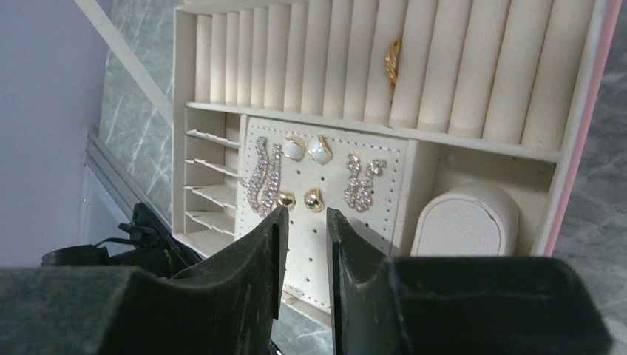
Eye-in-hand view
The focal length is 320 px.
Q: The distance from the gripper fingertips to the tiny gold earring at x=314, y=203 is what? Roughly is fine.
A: around 0.02 metres
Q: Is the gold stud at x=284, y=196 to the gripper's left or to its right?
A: left
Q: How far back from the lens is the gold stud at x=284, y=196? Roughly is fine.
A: around 0.18 metres
